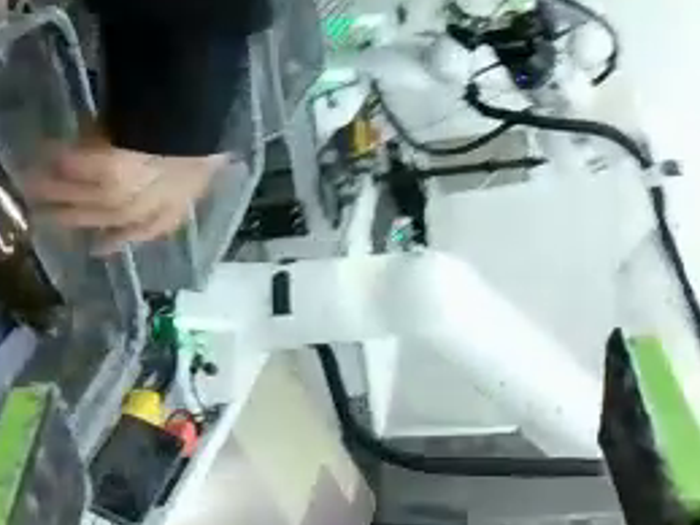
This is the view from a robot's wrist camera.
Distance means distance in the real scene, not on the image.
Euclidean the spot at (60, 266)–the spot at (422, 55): 1.9 m.
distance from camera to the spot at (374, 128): 2.7 m.
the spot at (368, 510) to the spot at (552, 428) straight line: 0.6 m.
